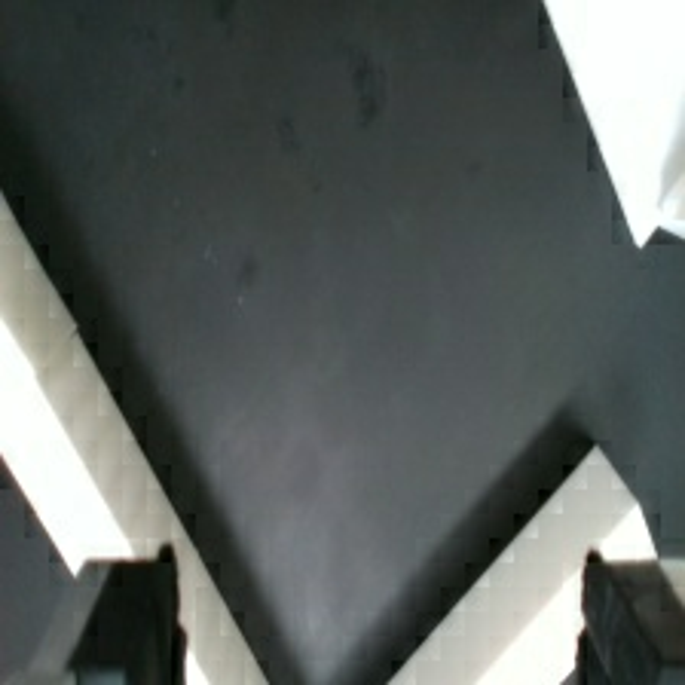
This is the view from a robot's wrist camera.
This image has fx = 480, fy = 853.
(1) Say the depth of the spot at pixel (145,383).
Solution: 19.4 cm.
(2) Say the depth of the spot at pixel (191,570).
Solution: 19.9 cm.
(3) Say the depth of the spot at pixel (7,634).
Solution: 20.9 cm.
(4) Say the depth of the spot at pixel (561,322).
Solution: 19.8 cm.
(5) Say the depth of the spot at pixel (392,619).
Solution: 21.7 cm.
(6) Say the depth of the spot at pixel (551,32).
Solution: 17.9 cm.
